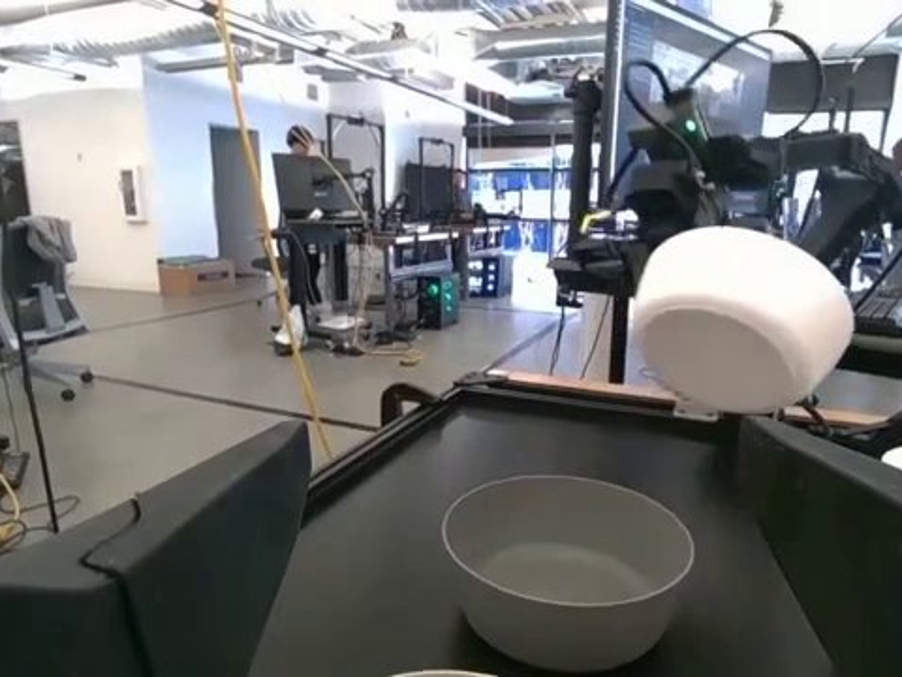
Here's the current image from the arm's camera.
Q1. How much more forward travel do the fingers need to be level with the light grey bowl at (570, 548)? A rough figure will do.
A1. Roughly 281mm

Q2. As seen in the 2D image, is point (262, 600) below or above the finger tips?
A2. Below

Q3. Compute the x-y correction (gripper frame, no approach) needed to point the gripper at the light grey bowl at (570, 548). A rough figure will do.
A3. 62mm to the right; 245mm down

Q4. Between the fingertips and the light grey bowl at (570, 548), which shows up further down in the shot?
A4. The light grey bowl at (570, 548)

